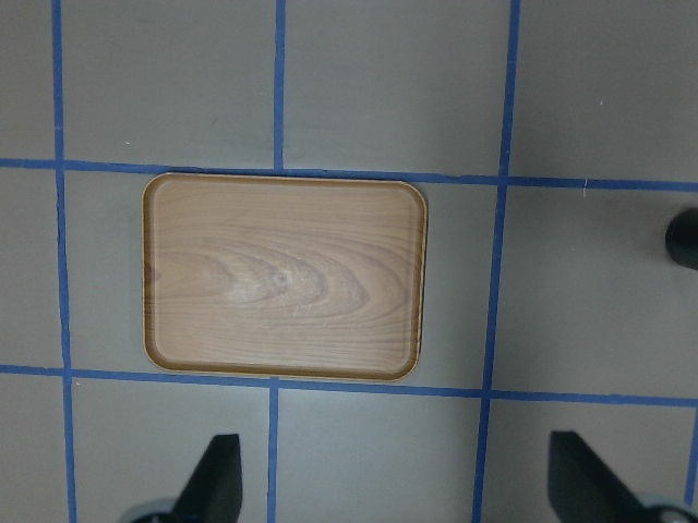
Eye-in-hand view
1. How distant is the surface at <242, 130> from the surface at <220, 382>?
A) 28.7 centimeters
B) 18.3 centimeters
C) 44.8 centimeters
A)
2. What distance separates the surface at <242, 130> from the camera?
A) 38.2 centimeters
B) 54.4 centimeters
B)
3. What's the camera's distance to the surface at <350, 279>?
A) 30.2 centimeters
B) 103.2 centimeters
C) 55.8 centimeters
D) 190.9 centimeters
C)
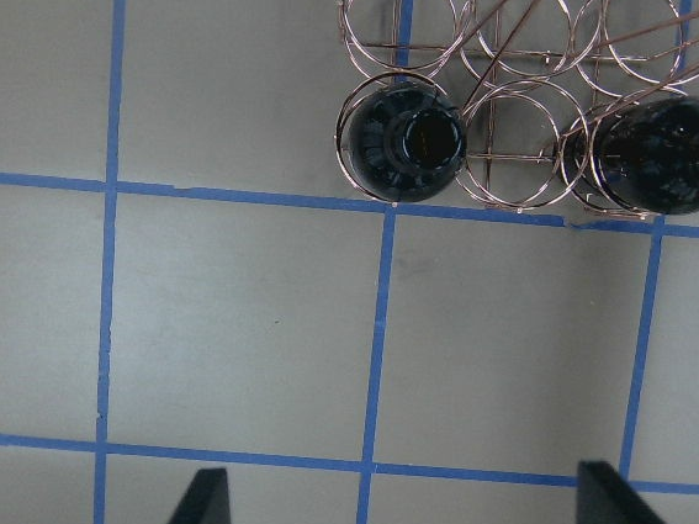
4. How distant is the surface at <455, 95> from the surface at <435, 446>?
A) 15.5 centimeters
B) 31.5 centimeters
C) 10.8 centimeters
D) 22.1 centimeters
B)
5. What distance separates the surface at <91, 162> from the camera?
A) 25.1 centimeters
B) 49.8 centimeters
B)
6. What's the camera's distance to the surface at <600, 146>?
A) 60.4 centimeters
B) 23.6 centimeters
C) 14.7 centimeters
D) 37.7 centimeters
D)
